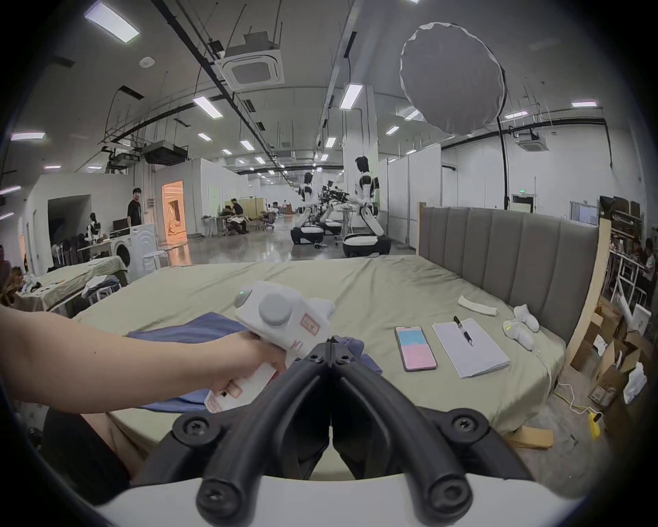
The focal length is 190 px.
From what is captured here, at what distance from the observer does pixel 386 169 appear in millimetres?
4312

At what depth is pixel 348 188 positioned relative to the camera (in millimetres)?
6203

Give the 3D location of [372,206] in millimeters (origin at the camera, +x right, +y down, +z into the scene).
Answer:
(657, -871, 2846)

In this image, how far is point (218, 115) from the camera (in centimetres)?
348.3

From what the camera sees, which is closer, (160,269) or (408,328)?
(408,328)

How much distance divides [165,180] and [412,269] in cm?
913.1

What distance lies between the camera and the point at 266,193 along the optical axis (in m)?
7.704

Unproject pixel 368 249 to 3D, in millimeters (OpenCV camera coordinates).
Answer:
(572, -209, 2791)

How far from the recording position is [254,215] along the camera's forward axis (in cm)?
740.3

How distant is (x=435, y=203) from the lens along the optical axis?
2614mm

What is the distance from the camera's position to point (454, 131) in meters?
0.980

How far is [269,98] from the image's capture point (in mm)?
5357

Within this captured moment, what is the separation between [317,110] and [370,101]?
7.332ft

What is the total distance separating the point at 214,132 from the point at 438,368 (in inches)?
386.56

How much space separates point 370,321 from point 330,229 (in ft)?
15.937

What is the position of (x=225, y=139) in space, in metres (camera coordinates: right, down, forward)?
(-4.468, -5.339, 6.556)

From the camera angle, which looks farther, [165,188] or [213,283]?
[165,188]

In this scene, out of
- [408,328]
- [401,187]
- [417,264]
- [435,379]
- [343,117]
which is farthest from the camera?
[343,117]

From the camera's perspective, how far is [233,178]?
733.4 cm

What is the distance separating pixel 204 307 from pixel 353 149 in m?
6.670

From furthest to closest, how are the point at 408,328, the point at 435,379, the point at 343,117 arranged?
the point at 343,117
the point at 408,328
the point at 435,379

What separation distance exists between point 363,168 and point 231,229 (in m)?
5.804

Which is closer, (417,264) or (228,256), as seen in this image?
(417,264)
